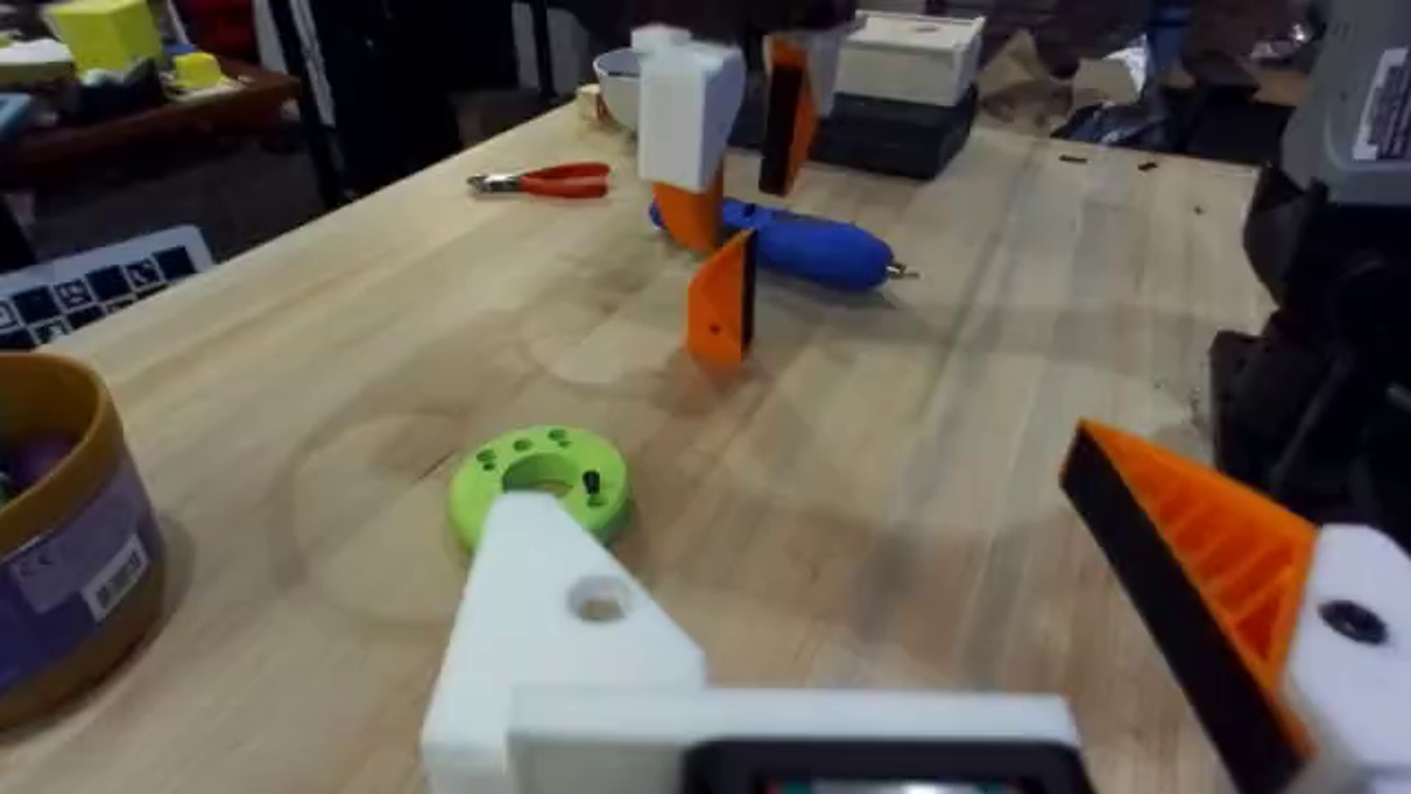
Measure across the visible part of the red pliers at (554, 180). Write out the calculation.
Physical span: about 12.8 cm
Edges: (470, 180), (605, 180)
Span in pixels = 605 - 470 = 135 px
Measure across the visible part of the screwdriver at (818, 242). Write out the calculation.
Physical span: about 4.5 cm
Edges: (810, 280), (823, 219)
Span in pixels = sqrt((823 - 810)^2 + (280 - 219)^2) = 62 px
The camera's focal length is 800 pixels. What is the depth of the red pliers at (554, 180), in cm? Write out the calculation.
Distance = focal length * physical span / span in pixels = 800 * 12.8 / 135 = 75.9 cm
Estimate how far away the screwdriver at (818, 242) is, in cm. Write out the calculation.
Distance = focal length * physical span / span in pixels = 800 * 4.5 / 62 = 58.1 cm
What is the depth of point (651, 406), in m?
0.483
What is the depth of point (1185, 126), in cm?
146.6
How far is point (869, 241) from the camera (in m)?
0.572
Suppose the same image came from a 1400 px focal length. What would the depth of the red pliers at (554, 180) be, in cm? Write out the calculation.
Distance = focal length * physical span / span in pixels = 1400 * 12.8 / 135 = 132.7 cm
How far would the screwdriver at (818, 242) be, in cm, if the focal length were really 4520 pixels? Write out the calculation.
Distance = focal length * physical span / span in pixels = 4520 * 4.5 / 62 = 328.1 cm
